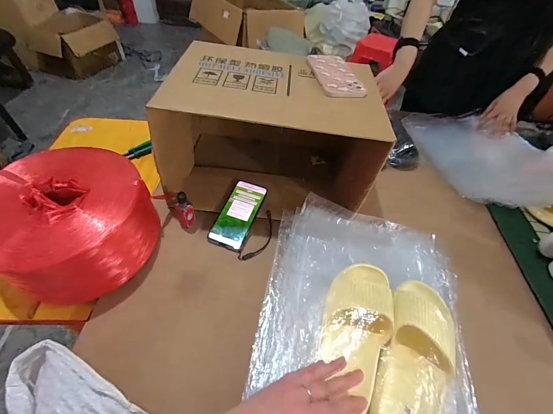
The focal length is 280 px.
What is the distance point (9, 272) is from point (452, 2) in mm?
1352

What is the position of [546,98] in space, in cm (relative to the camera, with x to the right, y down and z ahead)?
(136.8, -55.2, 140.3)

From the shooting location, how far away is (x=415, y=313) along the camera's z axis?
455 millimetres

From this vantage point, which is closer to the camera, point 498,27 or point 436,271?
point 436,271

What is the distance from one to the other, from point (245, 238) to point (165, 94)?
1.001 ft

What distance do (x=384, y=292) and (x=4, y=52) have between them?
2.634 meters

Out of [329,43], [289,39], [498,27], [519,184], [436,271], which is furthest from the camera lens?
[329,43]

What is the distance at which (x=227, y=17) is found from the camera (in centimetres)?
192.6

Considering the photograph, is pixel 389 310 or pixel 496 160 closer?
pixel 389 310

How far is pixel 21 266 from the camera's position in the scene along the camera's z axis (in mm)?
381

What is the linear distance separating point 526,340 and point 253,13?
1979mm

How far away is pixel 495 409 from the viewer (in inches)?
19.22

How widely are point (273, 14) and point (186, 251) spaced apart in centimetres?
172.7

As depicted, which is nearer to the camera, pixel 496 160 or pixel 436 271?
pixel 436 271

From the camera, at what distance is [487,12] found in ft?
3.045

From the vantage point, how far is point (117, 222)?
0.446 m

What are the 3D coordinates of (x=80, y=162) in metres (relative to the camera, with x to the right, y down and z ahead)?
(-0.366, -0.084, 0.517)

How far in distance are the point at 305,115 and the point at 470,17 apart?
0.930 metres

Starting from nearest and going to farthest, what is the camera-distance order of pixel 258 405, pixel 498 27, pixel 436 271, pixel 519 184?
pixel 258 405
pixel 436 271
pixel 519 184
pixel 498 27

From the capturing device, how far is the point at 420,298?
0.484m

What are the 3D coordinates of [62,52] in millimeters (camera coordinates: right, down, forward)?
(-1638, -1185, 2117)

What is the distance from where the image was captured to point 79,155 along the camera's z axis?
52.0cm

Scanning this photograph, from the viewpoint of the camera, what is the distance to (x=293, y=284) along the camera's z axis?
519 millimetres
